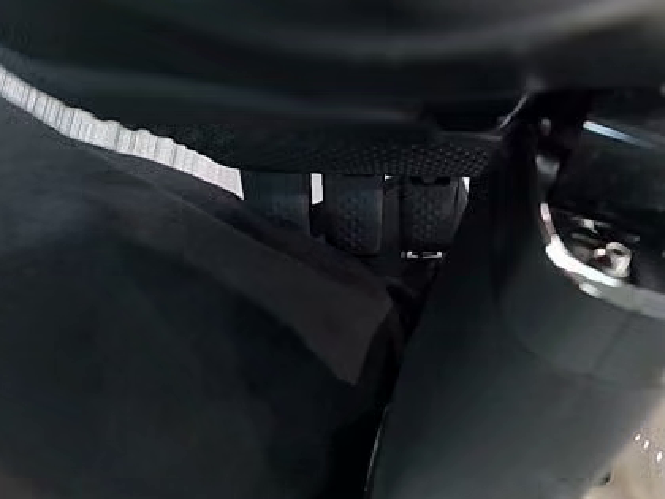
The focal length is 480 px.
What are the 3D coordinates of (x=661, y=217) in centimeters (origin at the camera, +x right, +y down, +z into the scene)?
(5.0, -0.5, 6.7)

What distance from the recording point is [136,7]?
0.058 metres

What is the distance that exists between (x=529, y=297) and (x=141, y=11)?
0.191ft

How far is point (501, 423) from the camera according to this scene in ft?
0.243

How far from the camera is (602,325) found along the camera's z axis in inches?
2.28

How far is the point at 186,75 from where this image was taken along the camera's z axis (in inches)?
2.59

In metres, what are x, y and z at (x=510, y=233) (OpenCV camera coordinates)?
(0.025, -0.002, 0.064)

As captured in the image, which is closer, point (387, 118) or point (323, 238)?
point (387, 118)

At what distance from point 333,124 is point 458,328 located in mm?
37

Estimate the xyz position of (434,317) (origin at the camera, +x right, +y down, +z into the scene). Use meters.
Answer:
(0.018, 0.012, 0.083)

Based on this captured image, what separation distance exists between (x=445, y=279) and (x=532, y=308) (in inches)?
0.81

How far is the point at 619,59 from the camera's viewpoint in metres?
0.050

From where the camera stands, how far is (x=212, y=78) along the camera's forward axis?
0.065 m

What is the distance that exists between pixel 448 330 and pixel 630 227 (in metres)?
0.033

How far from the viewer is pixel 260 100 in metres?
0.067

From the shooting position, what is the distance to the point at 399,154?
8.5cm

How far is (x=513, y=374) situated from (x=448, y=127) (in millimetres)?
38

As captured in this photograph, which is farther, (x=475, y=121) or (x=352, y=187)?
(x=352, y=187)

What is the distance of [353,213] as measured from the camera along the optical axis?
0.116 m

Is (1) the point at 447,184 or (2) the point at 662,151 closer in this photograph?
(2) the point at 662,151

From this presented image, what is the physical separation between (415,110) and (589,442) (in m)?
0.058
